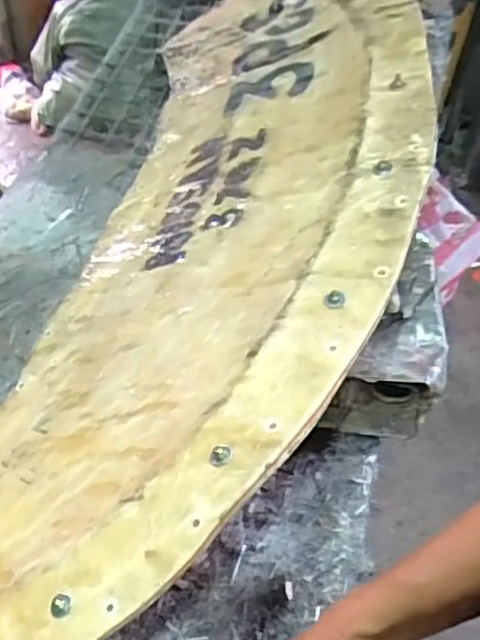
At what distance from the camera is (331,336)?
0.549 meters

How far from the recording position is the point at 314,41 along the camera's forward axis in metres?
0.969

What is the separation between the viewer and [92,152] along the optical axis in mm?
1178

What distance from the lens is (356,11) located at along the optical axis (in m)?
0.976

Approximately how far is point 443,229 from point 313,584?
1.197 metres

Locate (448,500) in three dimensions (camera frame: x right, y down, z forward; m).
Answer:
(0.509, 0.447, 1.636)

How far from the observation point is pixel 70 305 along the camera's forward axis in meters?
0.735

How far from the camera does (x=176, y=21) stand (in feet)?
4.901

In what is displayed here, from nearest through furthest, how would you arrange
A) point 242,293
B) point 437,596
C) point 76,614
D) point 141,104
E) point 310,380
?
point 437,596, point 76,614, point 310,380, point 242,293, point 141,104

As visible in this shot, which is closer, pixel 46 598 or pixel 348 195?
pixel 46 598

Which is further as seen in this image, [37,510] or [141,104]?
[141,104]

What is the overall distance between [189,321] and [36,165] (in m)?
0.637

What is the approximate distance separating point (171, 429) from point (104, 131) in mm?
839

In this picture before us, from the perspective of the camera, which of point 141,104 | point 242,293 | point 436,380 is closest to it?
point 242,293

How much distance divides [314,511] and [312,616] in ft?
0.401

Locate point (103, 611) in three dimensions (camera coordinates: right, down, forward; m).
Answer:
(-0.095, 0.206, 0.429)

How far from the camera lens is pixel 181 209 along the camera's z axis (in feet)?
2.616

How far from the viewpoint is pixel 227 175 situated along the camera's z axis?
80.7cm

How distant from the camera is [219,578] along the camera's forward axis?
636 millimetres

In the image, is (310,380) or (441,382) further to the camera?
(441,382)

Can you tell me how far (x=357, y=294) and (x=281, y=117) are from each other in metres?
0.355

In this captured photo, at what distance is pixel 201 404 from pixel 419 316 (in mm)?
345

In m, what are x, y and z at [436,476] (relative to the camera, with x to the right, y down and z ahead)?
(0.482, 0.393, 1.657)
